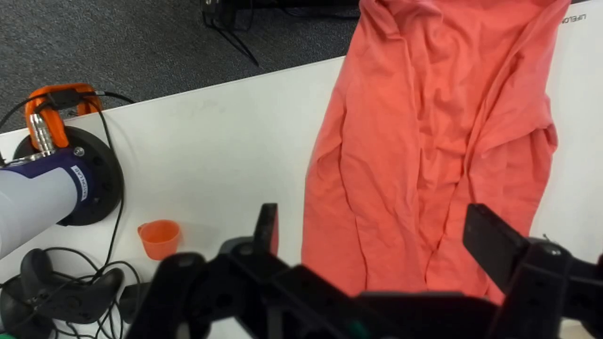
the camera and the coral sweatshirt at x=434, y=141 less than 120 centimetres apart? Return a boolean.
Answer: true
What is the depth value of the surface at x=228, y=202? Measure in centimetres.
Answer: about 55.4 centimetres
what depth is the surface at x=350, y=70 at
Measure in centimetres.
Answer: about 48.2 centimetres
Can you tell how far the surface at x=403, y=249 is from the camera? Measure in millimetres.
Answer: about 557 millimetres
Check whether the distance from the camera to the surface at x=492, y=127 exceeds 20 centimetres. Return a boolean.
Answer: true
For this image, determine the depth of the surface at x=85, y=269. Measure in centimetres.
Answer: about 58.7 centimetres
